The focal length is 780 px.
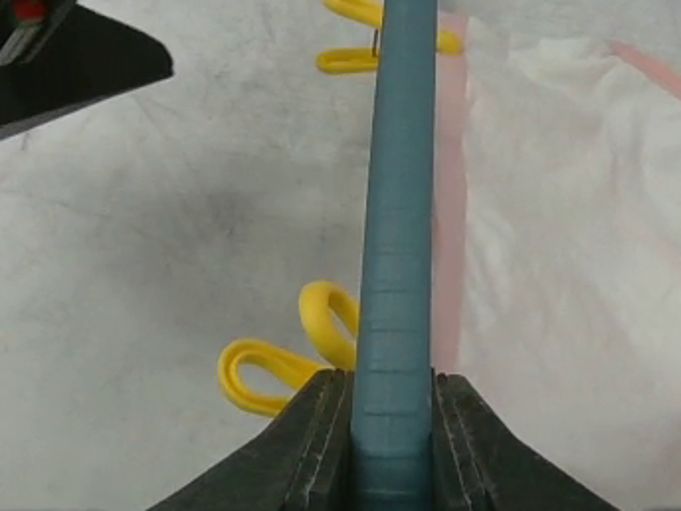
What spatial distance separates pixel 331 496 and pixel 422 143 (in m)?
0.063

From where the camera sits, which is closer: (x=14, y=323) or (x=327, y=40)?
(x=14, y=323)

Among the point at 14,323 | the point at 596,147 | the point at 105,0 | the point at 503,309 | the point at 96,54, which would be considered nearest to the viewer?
the point at 96,54

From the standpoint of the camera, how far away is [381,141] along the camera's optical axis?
129mm

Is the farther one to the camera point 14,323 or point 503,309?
point 14,323

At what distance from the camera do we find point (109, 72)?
0.293m

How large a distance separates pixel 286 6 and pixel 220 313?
18.0 cm

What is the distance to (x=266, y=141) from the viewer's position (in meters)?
0.388

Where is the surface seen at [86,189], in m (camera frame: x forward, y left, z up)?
(0.404, 0.128, 0.033)

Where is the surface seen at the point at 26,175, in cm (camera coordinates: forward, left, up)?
(41.8, 16.3, 4.2)

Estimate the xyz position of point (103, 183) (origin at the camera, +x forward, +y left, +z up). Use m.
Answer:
(0.403, 0.119, 0.036)

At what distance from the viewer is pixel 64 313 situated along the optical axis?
37.2 cm

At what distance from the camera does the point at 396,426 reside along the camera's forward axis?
0.107m

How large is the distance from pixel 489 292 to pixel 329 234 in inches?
3.09

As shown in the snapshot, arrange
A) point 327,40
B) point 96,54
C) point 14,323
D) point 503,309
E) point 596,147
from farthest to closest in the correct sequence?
point 327,40
point 14,323
point 596,147
point 503,309
point 96,54

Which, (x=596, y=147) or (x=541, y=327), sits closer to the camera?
(x=541, y=327)

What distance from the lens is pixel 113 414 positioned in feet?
1.117

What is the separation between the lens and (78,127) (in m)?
0.425

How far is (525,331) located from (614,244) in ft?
0.174

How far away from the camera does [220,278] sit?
1.175ft

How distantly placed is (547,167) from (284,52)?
0.510 ft

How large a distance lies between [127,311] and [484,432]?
0.932 ft

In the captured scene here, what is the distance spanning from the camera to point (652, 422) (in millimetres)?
280
